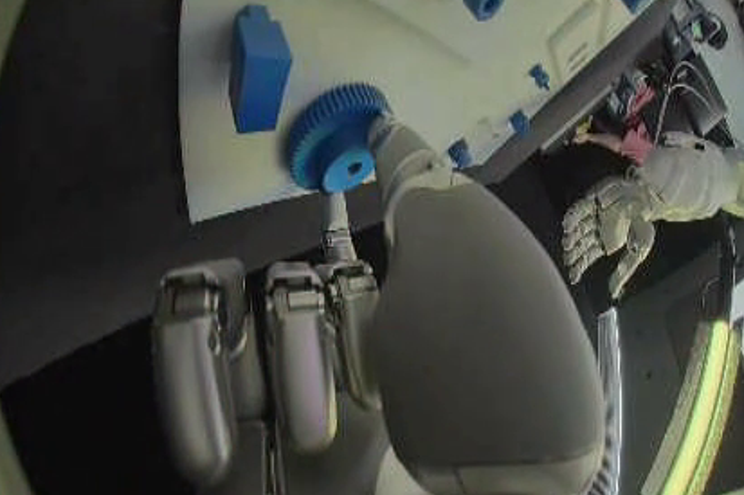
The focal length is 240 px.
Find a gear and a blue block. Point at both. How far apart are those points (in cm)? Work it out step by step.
Gear: pixel (341, 139), depth ≈ 10.8 cm
Blue block: pixel (260, 65), depth ≈ 4.7 cm
Offset across the image ≈ 0.7 cm
Depth offset = 10.8 − 4.7 = 6.1 cm
Distance = √(offset across the image² + depth offset²) = √(0.7² + 6.1²) = 6.1 cm
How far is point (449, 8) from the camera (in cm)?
8.1
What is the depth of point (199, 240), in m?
0.13
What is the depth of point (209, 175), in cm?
9.3
